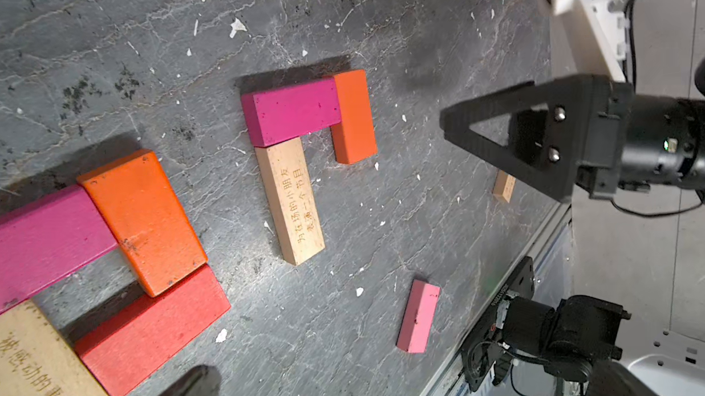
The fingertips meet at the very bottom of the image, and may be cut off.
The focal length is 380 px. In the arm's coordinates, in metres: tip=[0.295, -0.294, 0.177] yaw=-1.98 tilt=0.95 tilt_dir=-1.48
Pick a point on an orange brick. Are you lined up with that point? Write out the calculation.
Orange brick: pixel (131, 191)
Going straight down, the gripper lands at: (177, 272)
Offset right in the picture ≈ -0.018 m
Offset up in the picture ≈ 0.038 m
Picture right, in the arm's axes = (cos(yaw), sin(yaw)) = (cos(-1.98), sin(-1.98)) = (-0.398, -0.917)
Picture up, in the arm's axes = (-sin(yaw), cos(yaw)) = (0.917, -0.398)
Move = offset right · picture right + offset up · picture up = -0.018 · (-0.398, -0.917) + 0.038 · (0.917, -0.398) = (0.042, 0.001) m
Goal = tip + move = (0.295, -0.294) + (0.042, 0.001) = (0.337, -0.293) m
Length of the move = √(0.042² + 0.001²) = 0.042 m
Lined up (within 0.02 m)? 0.042 ≥ 0.02, so no
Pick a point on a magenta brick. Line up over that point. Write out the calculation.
Magenta brick: pixel (287, 112)
Going straight down, the gripper lands at: (177, 272)
Offset right in the picture ≈ 0.061 m
Offset up in the picture ≈ 0.076 m
Picture right, in the arm's axes = (cos(yaw), sin(yaw)) = (cos(-1.98), sin(-1.98)) = (-0.398, -0.917)
Picture up, in the arm's axes = (-sin(yaw), cos(yaw)) = (0.917, -0.398)
Move = offset right · picture right + offset up · picture up = 0.061 · (-0.398, -0.917) + 0.076 · (0.917, -0.398) = (0.045, -0.086) m
Goal = tip + move = (0.295, -0.294) + (0.045, -0.086) = (0.340, -0.380) m
Length of the move = √(0.045² + (-0.086)²) = 0.097 m
Already lined up (within 0.02 m)? 0.097 ≥ 0.02, so no
